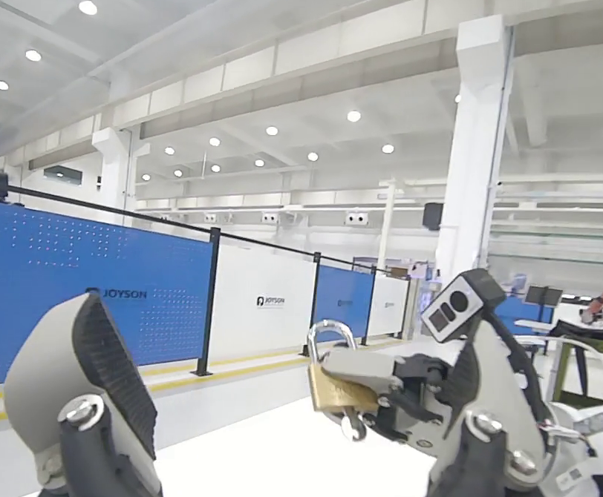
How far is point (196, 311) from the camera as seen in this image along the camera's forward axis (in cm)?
270.7

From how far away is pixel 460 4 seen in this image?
14.158 feet

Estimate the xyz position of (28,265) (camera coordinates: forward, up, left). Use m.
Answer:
(1.805, -0.082, 1.414)

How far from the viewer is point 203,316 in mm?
2751

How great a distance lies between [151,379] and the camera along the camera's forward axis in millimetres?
2451

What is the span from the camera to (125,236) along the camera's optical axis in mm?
2247

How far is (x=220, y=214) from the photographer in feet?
29.101

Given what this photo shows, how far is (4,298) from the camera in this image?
5.610 ft

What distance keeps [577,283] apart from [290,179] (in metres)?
6.489

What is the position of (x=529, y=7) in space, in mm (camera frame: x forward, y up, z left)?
(3844, 2470, -2332)

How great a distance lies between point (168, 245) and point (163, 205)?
716.6cm

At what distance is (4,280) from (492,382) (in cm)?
223.6

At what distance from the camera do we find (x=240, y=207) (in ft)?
28.695

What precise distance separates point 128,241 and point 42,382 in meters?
2.391

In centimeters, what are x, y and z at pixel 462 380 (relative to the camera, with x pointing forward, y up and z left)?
(11.2, -4.4, -5.4)

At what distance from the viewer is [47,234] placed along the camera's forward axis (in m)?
1.889

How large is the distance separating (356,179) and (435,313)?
823.2 centimetres
